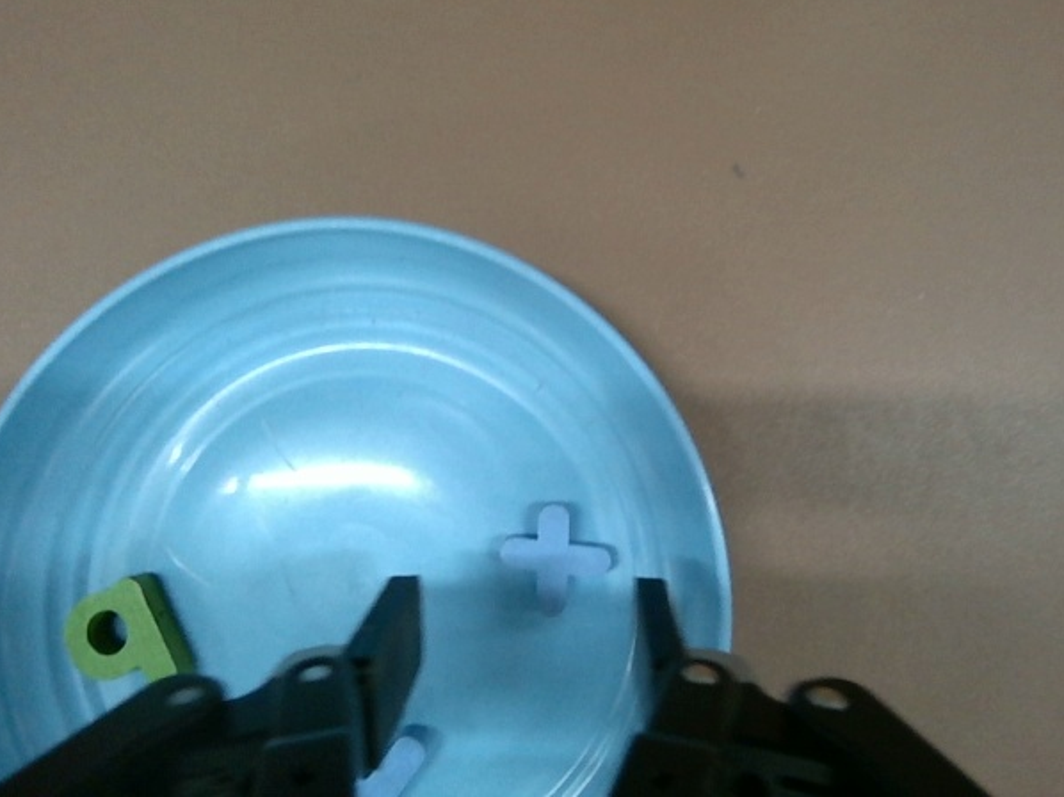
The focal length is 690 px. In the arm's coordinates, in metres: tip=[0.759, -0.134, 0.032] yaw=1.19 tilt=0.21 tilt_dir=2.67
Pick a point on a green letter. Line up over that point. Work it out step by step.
Green letter: at (127, 630)
Going straight down, the gripper lands at: (529, 612)
Gap right in the image ≈ -0.113 m
Gap up in the image ≈ -0.003 m
Image right, in the arm's axes = (cos(yaw), sin(yaw)) = (cos(1.19), sin(1.19)) = (0.372, 0.928)
Image up, in the arm's axes = (-sin(yaw), cos(yaw)) = (-0.928, 0.372)
Move = gap right · image right + gap up · image up = -0.113 · (0.372, 0.928) + (-0.003) · (-0.928, 0.372) = (-0.039, -0.106) m
Goal = tip + move = (0.759, -0.134) + (-0.039, -0.106) = (0.720, -0.240) m
Length of the move = √((-0.039)² + (-0.106)²) = 0.113 m
Lined up before the move (within 0.02 m)? 0.113 ≥ 0.02, so no
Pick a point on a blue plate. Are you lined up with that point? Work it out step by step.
Blue plate: at (349, 390)
Going straight down, the gripper lands at: (529, 612)
Gap right in the image ≈ -0.051 m
Gap up in the image ≈ 0.063 m
Image right, in the arm's axes = (cos(yaw), sin(yaw)) = (cos(1.19), sin(1.19)) = (0.372, 0.928)
Image up, in the arm's axes = (-sin(yaw), cos(yaw)) = (-0.928, 0.372)
Move = gap right · image right + gap up · image up = -0.051 · (0.372, 0.928) + 0.063 · (-0.928, 0.372) = (-0.077, -0.024) m
Goal = tip + move = (0.759, -0.134) + (-0.077, -0.024) = (0.682, -0.158) m
Length of the move = √((-0.077)² + (-0.024)²) = 0.081 m
Lined up (within 0.02 m)? 0.081 ≥ 0.02, so no
